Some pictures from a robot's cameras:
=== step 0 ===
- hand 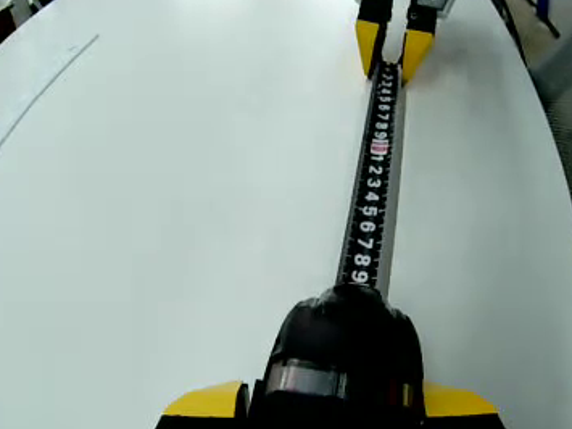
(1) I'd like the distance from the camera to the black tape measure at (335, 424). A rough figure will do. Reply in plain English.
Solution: Measured from the camera, the black tape measure at (335, 424) is 7 centimeters away.
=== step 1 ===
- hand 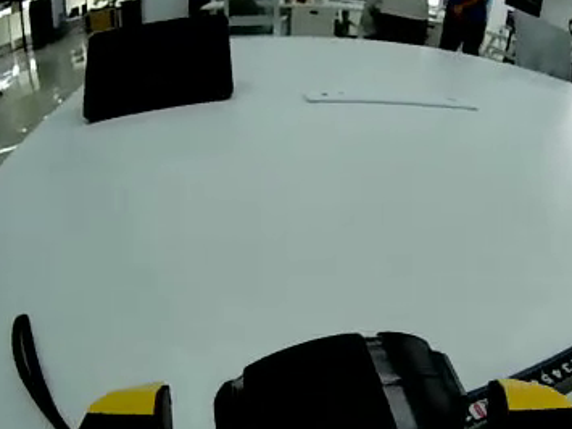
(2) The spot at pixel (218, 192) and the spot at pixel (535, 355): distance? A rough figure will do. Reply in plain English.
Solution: The spot at pixel (535, 355) lies at a distance from the spot at pixel (218, 192) of about 27 centimeters.
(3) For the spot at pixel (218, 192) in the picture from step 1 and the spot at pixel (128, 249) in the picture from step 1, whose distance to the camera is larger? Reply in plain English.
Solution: Of the spot at pixel (218, 192) in the picture from step 1 and the spot at pixel (128, 249) in the picture from step 1, the one farther from the camera is the spot at pixel (218, 192) in the picture from step 1.
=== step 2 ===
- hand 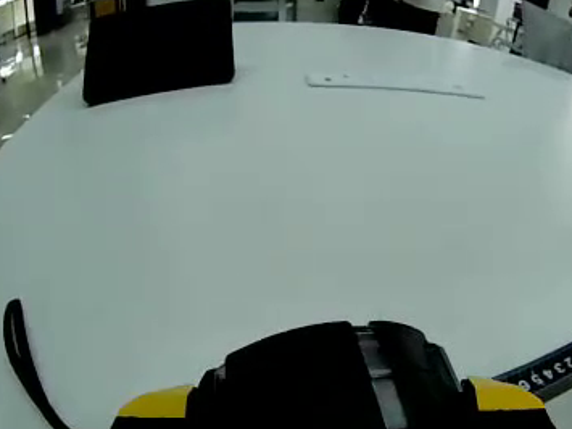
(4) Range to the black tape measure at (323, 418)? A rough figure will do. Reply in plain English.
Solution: The camera is separated from the black tape measure at (323, 418) by 7 centimeters.
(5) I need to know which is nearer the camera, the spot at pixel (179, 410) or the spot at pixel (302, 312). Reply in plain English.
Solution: Comparing the spot at pixel (179, 410) with the spot at pixel (302, 312), the nearer to the camera is the spot at pixel (179, 410).
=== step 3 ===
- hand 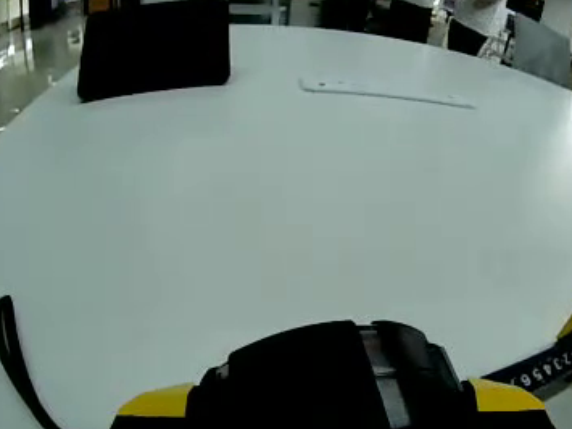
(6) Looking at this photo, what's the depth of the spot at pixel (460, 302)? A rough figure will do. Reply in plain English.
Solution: The spot at pixel (460, 302) sits 19 centimeters from the camera.
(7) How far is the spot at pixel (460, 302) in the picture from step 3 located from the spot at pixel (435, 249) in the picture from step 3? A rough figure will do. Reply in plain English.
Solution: Measured point to point, the spot at pixel (460, 302) in the picture from step 3 and the spot at pixel (435, 249) in the picture from step 3 are 5 centimeters apart.
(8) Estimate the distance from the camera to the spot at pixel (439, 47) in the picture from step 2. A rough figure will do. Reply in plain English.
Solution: The spot at pixel (439, 47) in the picture from step 2 is at a depth of 69 centimeters.
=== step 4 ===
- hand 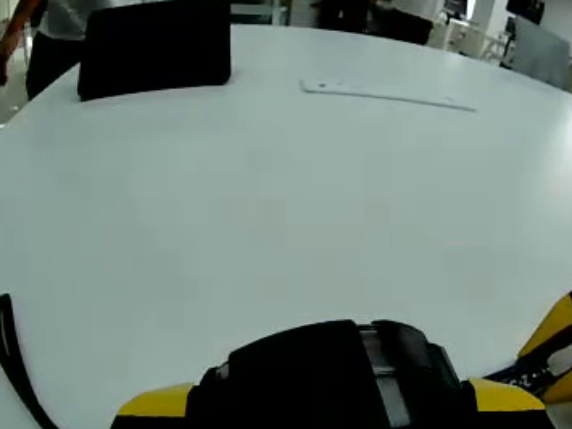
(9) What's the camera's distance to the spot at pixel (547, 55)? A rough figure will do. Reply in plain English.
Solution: Looking through the camera, the spot at pixel (547, 55) is about 139 centimeters away.
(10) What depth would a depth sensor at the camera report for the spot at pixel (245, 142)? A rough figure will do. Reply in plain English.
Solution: The spot at pixel (245, 142) has a depth from the camera of 32 centimeters.
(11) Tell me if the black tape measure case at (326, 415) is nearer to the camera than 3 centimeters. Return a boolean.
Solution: false
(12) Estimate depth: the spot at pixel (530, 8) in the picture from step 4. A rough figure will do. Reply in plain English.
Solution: The estimated depth of the spot at pixel (530, 8) in the picture from step 4 from the camera is 295 centimeters.
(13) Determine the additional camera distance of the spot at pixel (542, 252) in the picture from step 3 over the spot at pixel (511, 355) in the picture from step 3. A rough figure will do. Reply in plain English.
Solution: Along the viewing axis, the spot at pixel (542, 252) in the picture from step 3 lies beyond the spot at pixel (511, 355) in the picture from step 3 by 6 centimeters.
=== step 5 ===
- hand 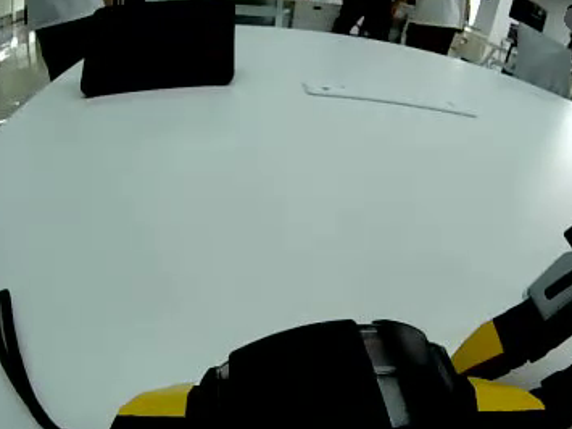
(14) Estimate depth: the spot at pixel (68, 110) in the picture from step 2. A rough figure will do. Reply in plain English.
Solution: The distance from the camera to the spot at pixel (68, 110) in the picture from step 2 is 43 centimeters.
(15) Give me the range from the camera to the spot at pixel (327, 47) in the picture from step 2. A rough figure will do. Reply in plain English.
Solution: Measured from the camera, the spot at pixel (327, 47) in the picture from step 2 is 60 centimeters away.
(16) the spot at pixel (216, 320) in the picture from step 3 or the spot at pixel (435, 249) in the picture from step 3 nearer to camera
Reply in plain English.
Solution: Out of the spot at pixel (216, 320) in the picture from step 3 and the spot at pixel (435, 249) in the picture from step 3, closest to the camera is the spot at pixel (216, 320) in the picture from step 3.
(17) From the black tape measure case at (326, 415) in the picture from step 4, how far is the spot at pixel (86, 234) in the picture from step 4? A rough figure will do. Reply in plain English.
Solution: The vector from the black tape measure case at (326, 415) in the picture from step 4 to the spot at pixel (86, 234) in the picture from step 4 has a length of 22 centimeters.
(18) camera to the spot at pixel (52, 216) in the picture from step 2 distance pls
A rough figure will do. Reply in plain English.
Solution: The scene depth at the spot at pixel (52, 216) in the picture from step 2 is 25 centimeters.
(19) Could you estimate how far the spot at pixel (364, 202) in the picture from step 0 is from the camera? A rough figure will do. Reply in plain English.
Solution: The spot at pixel (364, 202) in the picture from step 0 lies at roughly 20 centimeters from the camera.
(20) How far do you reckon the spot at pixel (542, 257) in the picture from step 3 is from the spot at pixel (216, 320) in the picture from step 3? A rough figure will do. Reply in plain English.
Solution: A straight line from the spot at pixel (542, 257) in the picture from step 3 to the spot at pixel (216, 320) in the picture from step 3 would be 24 centimeters long.
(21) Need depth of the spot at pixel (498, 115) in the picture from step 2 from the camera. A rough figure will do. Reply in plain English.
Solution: The camera sees the spot at pixel (498, 115) in the picture from step 2 at a depth of 39 centimeters.
